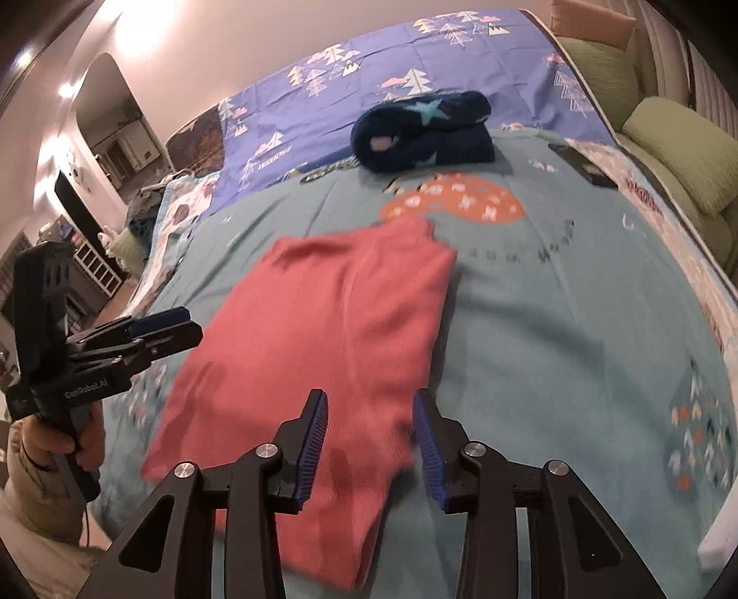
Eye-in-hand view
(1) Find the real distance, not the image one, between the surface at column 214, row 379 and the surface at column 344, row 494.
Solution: Somewhere around 5.1 inches.
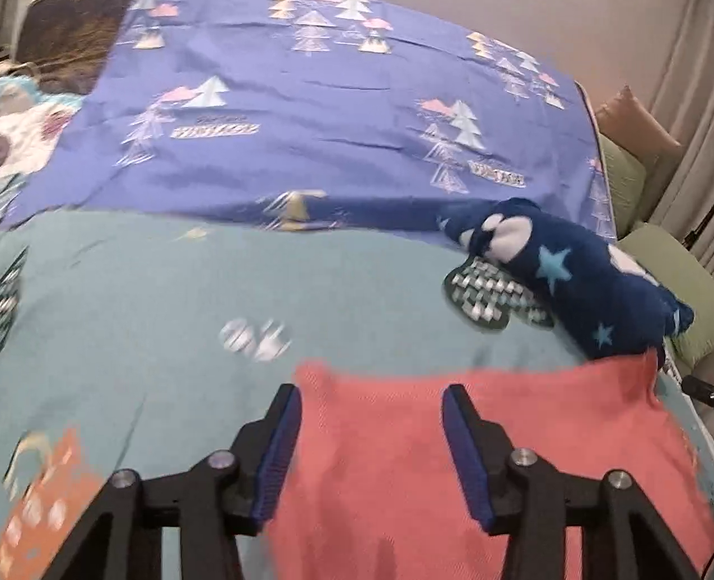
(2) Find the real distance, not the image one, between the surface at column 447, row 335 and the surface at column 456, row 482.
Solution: Somewhere around 5.0 inches.
